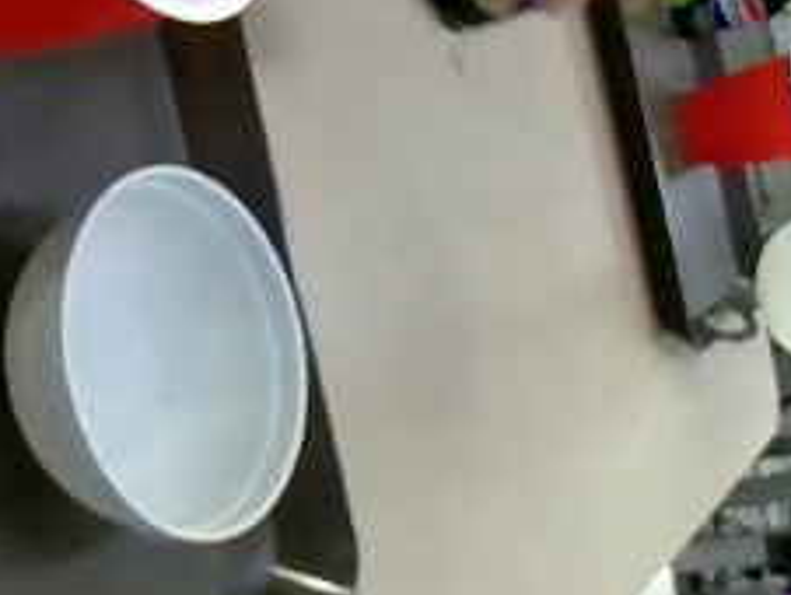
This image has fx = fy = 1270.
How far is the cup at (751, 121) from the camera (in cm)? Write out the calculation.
Real size ≈ 7.8 cm
Edges: (748, 71), (754, 161)
Size in pixels = √((754 - 748)² + (161 - 71)²) = 90 px
Distance from the camera = focal length · real size / size in pixels = 1270 · 7.8 / 90 = 110.1 cm
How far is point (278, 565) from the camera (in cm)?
47.8
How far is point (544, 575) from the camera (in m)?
0.683
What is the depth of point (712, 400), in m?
1.023
